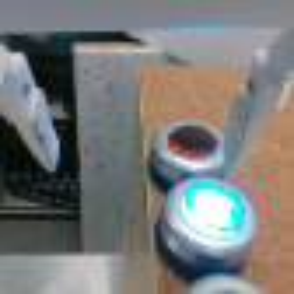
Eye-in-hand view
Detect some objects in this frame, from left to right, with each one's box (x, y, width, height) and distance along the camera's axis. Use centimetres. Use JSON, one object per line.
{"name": "black keyboard", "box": [7, 119, 73, 91], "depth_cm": 194.4}
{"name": "speckled gray board", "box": [74, 42, 98, 210], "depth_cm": 119.0}
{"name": "round silver push light", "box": [150, 119, 74, 67], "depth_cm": 30.6}
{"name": "round silver push light", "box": [158, 178, 101, 95], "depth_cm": 24.1}

